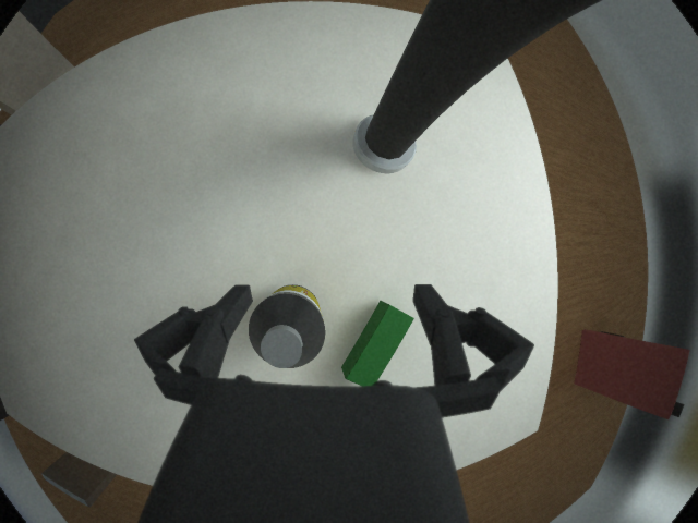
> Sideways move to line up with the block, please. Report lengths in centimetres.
4.1 centimeters right, approximately.
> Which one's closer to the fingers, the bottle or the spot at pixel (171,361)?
Pretty sure it's the bottle.
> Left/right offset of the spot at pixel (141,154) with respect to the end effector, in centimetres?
Should be 31.8 centimeters left.
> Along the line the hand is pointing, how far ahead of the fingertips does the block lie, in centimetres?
Estimated 13.2 centimeters.
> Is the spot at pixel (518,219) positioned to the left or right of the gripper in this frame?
Right, I think.
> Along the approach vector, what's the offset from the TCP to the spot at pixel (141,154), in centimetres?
22.2 centimeters in the pointing direction.
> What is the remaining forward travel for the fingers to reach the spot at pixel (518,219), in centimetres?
Approx. 27.9 centimeters.
